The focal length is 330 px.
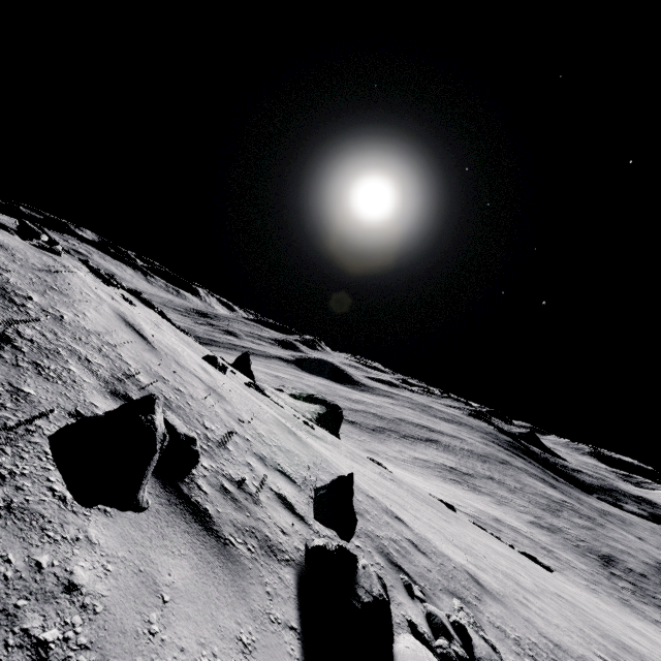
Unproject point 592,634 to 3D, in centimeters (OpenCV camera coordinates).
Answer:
(786, 913, 992)

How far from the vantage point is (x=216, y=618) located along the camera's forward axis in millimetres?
2109

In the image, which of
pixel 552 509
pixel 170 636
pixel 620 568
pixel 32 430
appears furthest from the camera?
pixel 552 509

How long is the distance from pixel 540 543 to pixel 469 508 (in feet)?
26.1

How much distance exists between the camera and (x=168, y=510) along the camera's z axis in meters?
2.61

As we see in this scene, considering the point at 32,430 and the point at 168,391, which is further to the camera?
the point at 168,391

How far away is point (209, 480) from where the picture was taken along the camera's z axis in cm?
347

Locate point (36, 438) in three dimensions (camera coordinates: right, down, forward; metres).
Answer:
(-2.00, 0.73, 2.25)

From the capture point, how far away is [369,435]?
225 feet

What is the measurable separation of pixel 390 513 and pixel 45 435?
770 centimetres

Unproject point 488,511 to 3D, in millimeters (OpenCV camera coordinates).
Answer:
(18154, 20892, 38094)

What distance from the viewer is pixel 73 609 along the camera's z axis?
1.57 meters

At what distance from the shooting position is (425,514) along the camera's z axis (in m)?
13.3

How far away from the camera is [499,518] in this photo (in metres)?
36.3

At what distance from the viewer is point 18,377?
2670 mm

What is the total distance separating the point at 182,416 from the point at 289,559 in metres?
2.17

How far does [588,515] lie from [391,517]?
77936 mm

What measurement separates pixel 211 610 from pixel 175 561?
1.28 ft

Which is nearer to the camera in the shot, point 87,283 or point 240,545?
point 240,545

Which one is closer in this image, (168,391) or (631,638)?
(168,391)

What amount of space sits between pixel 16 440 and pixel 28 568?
0.91 m

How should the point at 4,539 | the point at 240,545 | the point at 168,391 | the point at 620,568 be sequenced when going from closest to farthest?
1. the point at 4,539
2. the point at 240,545
3. the point at 168,391
4. the point at 620,568

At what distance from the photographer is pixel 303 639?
2.54 meters
